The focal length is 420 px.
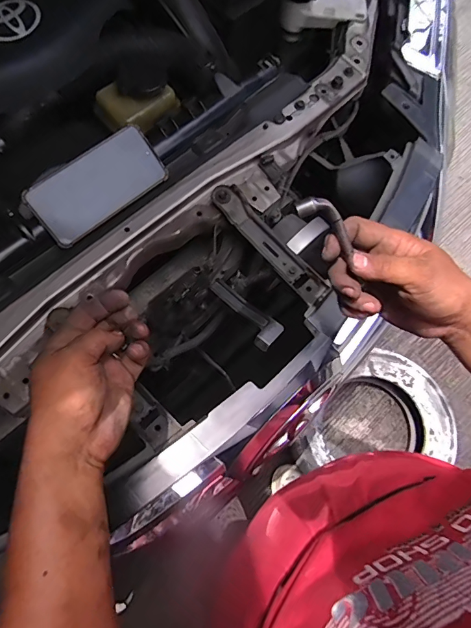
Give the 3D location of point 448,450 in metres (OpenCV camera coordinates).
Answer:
(0.698, 0.448, 1.376)

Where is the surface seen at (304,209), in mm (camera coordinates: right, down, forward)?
(60, -90, 362)

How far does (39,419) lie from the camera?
31.5 centimetres

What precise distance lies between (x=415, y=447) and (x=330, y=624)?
4.461 ft

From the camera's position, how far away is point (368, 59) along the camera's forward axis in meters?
0.65

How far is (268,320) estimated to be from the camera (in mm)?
518

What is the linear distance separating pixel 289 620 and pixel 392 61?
74.3cm

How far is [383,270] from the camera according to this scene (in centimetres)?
37.2

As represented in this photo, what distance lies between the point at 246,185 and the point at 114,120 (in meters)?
0.20

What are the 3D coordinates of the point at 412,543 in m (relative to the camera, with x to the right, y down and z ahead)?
(0.124, 0.161, 0.295)

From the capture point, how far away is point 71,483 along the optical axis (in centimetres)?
31.8

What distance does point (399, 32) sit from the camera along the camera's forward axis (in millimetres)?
669

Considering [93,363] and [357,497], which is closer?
[93,363]

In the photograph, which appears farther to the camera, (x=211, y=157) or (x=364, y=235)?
(x=211, y=157)

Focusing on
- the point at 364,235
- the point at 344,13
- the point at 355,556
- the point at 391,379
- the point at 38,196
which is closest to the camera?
the point at 355,556

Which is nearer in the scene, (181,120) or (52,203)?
(52,203)

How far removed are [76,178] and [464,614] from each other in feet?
1.72

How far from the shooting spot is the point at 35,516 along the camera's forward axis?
0.30 meters

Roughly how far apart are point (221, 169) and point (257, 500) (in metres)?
1.15

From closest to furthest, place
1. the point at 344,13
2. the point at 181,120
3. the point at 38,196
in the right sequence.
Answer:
the point at 38,196 < the point at 181,120 < the point at 344,13

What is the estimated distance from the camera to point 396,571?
267mm

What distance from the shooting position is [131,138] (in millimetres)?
522

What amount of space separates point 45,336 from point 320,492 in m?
0.35
